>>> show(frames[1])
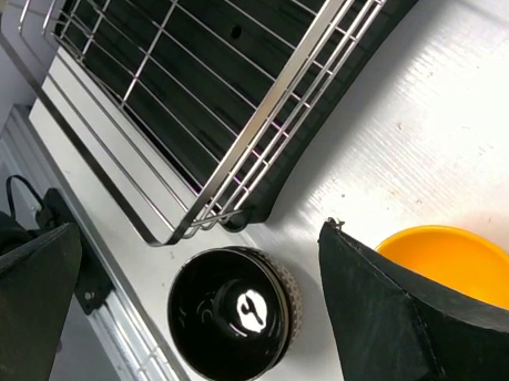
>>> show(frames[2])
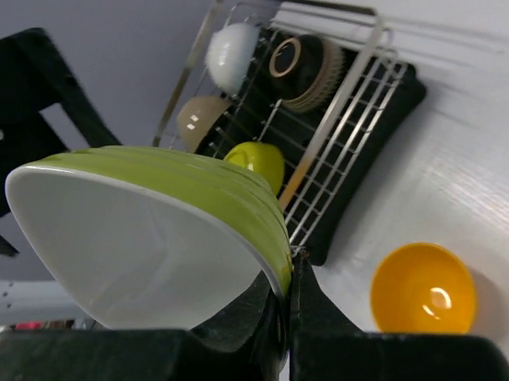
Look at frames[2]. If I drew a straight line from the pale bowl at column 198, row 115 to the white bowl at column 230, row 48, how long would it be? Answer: 0.116 m
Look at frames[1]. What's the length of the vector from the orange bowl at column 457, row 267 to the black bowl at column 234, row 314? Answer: 0.201 m
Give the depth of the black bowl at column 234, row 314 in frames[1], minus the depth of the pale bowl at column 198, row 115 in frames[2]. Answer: -0.157 m
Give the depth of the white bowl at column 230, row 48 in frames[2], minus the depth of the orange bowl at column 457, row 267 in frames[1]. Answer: 0.255 m
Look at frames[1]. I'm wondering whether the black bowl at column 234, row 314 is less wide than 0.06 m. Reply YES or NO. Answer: NO
